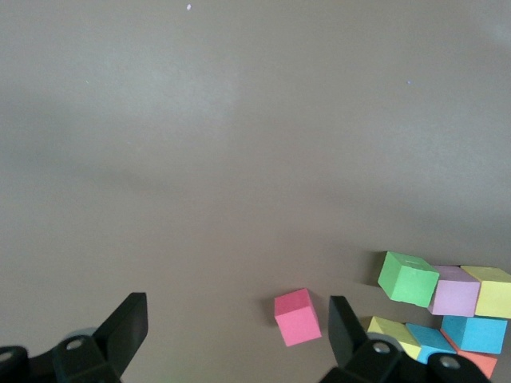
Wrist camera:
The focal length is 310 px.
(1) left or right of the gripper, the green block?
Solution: right
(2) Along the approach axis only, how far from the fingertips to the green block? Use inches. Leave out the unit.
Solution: 11.8
